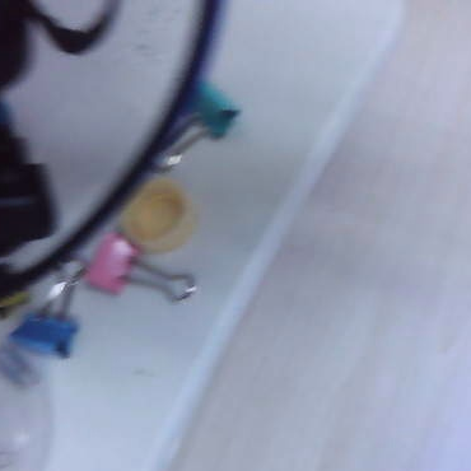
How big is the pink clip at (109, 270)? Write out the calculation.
Physical size ≈ 2.6 cm
Opposite edges: (100, 289), (124, 239)
Size in pixels = sqrt((124 - 100)^2 + (289 - 239)^2) = 55 px
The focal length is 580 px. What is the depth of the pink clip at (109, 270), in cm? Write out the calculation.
Depth = focal length * physical size / size in pixels = 580 * 2.6 / 55 = 27.4 cm
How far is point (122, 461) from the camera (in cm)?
24.9
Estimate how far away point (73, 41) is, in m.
0.322
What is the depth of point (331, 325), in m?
0.310
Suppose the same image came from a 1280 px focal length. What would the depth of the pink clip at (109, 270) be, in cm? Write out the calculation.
Depth = focal length * physical size / size in pixels = 1280 * 2.6 / 55 = 60.5 cm
